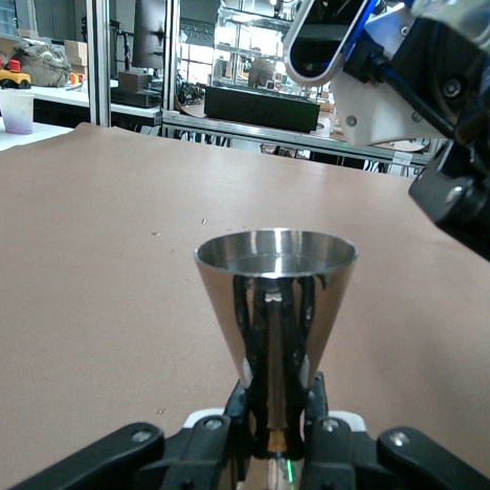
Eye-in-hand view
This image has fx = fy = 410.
**Question:** Scanning this photo from bottom to top, which do you reach first, the cup or the jigger?
**Answer:** The jigger.

**Question:** If you crop this photo a little at a time from the bottom edge, which of the cup or the jigger gets cut off first?
**Answer:** The jigger.

**Question:** One person says the jigger is left of the cup in the camera view; another says right. Which word did the correct person use: right or left?
**Answer:** Right.

**Question:** Which way, left or right in the camera's view, would the cup move if kicked on the side turned away from the jigger?
**Answer:** Right.

